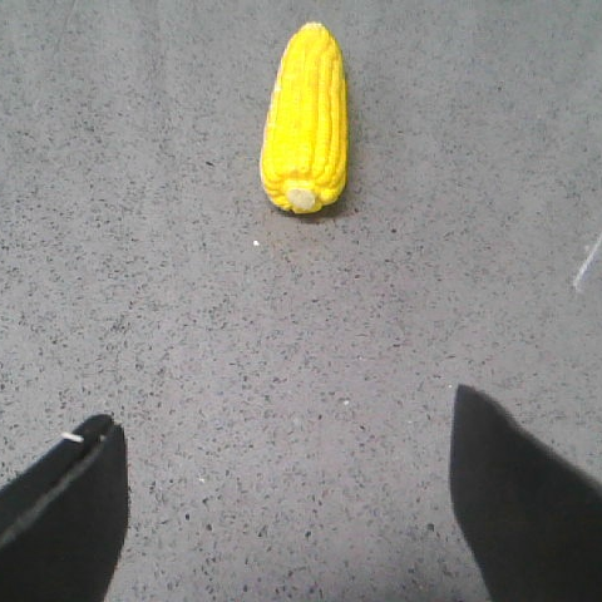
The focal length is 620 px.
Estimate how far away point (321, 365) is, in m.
0.314
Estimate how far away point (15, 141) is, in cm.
40.6
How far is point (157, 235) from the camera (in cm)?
36.3
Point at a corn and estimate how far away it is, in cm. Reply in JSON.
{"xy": [302, 157], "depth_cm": 34.5}
